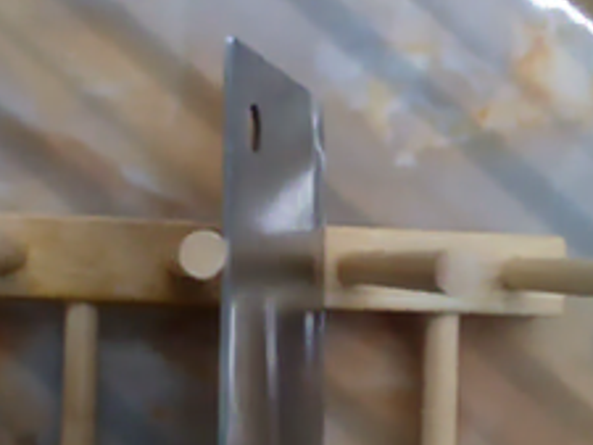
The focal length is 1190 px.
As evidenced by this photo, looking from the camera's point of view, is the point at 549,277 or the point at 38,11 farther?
the point at 38,11

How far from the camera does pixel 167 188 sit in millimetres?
315

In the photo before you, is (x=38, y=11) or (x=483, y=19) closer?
(x=38, y=11)

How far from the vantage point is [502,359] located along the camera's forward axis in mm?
329

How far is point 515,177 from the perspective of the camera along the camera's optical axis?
332 millimetres

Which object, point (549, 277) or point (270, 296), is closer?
point (270, 296)

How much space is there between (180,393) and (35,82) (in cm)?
9.0

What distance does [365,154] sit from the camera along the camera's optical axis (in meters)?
0.325

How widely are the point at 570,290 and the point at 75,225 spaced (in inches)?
4.74

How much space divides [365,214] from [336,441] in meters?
0.062

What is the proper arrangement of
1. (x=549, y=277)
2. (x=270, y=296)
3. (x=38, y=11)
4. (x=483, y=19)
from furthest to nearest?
(x=483, y=19)
(x=38, y=11)
(x=549, y=277)
(x=270, y=296)

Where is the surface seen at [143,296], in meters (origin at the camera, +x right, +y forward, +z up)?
(-0.038, 0.297, -0.018)

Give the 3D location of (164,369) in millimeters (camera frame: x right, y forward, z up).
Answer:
(-35, 312, -39)

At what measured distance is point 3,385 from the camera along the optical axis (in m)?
0.305

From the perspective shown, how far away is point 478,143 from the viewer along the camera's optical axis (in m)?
0.330

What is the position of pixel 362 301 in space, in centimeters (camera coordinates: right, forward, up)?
(1.7, 30.8, -2.1)

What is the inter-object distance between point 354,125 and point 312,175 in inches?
1.23

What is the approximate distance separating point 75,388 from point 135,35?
94mm

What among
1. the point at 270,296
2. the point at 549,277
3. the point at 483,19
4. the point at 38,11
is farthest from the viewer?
the point at 483,19

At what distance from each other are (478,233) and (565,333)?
0.037 metres

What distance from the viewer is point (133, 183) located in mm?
314

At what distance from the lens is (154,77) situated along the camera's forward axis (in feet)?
1.037

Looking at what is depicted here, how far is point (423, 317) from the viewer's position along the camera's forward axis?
325mm
